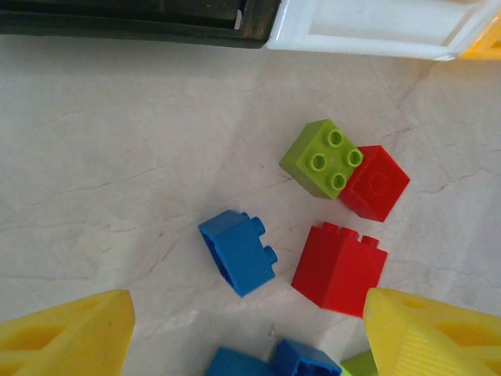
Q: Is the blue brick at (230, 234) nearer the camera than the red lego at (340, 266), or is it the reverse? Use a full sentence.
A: Between the red lego at (340, 266) and the blue brick at (230, 234), the nearer to the camera turns out to be the blue brick.
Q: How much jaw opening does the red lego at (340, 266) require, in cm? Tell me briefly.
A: The red lego at (340, 266) has a width of 4.3 cm.
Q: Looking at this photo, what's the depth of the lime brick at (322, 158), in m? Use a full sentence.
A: Looking through the camera, the lime brick at (322, 158) is about 0.157 m away.
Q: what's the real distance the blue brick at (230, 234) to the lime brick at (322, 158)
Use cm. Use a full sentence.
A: A string stretched from the blue brick at (230, 234) to the lime brick at (322, 158) would measure 6.2 cm.
